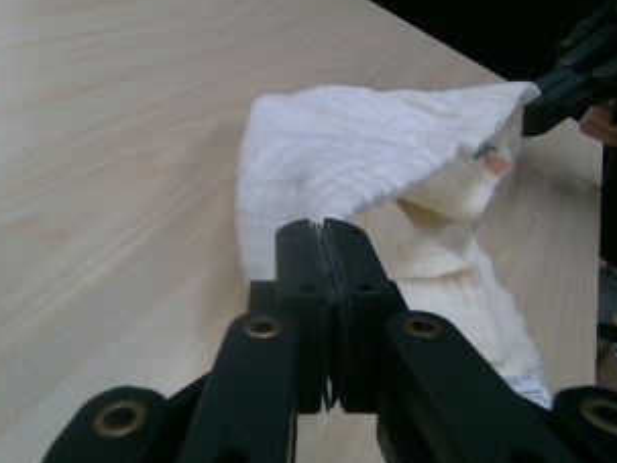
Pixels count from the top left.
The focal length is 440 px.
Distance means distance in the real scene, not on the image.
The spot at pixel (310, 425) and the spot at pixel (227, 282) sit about 7.0 centimeters from each other.
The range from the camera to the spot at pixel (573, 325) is 27.2 centimeters.
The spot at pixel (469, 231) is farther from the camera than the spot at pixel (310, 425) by 9.3 centimeters.
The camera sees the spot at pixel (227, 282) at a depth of 19.9 centimeters.
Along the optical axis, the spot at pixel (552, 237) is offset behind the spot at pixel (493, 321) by 9.3 centimeters.
